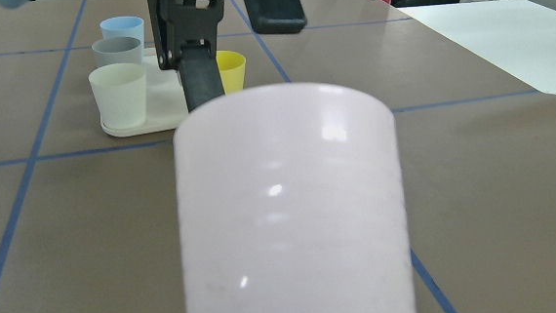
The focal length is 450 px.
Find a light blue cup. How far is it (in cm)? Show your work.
Location: (114, 26)
Endpoints: (102, 34), (143, 34)
Span in pixels = 143 - 102 = 41 px
True span ≈ 7.0 cm
Depth = focal length · true span / span in pixels = 450 · 7.0 / 41 = 76.8 cm
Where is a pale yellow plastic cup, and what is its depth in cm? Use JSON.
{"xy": [231, 62], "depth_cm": 68.6}
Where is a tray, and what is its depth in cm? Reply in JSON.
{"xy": [166, 106], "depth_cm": 71.4}
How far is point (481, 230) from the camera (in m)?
0.477
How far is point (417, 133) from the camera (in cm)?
64.6
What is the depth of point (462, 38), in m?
1.271
